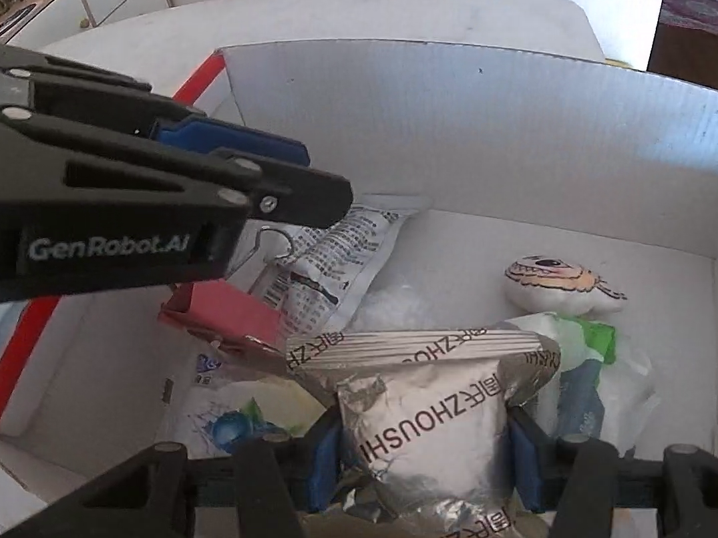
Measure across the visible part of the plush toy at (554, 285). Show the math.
Real span ≈ 5.6 cm
Endpoints: (504, 280), (623, 294)
Apparent span = √((623 − 504)² + (294 − 280)²) = 120 px
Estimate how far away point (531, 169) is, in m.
0.241
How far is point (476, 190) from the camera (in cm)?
26.3
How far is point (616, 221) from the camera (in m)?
0.255
